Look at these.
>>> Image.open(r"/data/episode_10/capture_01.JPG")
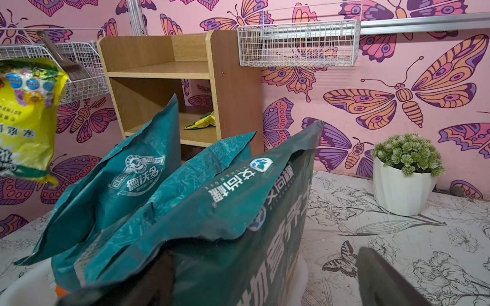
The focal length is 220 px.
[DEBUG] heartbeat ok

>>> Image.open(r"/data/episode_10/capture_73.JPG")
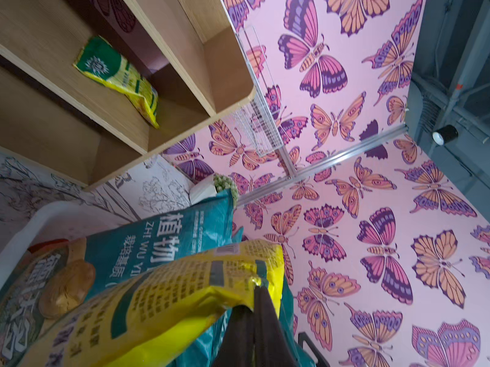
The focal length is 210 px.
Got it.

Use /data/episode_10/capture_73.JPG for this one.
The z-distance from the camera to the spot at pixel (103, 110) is thirty-three centimetres.
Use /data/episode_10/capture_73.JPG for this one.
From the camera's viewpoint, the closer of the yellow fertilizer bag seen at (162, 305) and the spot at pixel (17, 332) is the yellow fertilizer bag seen at (162, 305).
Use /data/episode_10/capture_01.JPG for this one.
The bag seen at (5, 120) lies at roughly thirty-six centimetres from the camera.
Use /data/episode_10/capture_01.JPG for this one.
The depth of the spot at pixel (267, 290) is fifteen centimetres.
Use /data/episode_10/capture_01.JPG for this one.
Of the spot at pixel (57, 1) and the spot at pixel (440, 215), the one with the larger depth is the spot at pixel (57, 1).
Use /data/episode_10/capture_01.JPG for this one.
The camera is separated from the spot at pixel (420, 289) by thirty-seven centimetres.
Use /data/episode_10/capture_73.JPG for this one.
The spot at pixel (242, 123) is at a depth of seventy-four centimetres.
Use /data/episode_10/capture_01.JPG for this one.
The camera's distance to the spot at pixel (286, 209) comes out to sixteen centimetres.
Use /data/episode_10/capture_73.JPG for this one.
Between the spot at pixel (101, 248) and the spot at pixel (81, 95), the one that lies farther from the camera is the spot at pixel (81, 95).
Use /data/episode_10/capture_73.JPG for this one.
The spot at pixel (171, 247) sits twenty-four centimetres from the camera.
